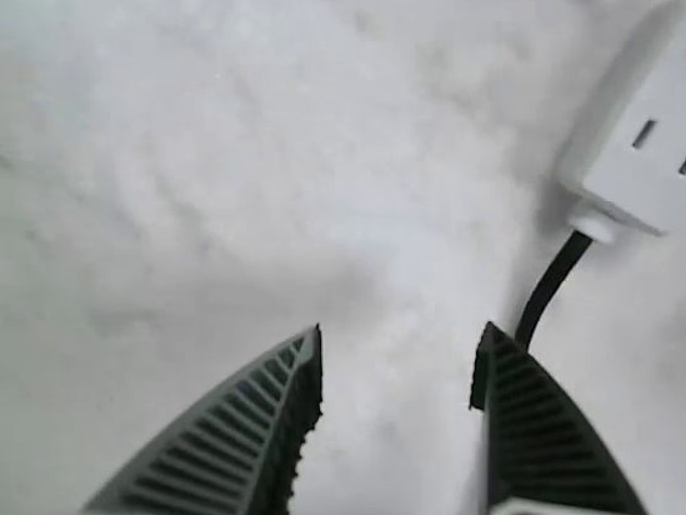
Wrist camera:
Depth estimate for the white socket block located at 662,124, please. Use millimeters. 141 millimeters
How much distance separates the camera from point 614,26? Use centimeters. 14.0 centimeters
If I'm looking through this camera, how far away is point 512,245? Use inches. 6.2 inches
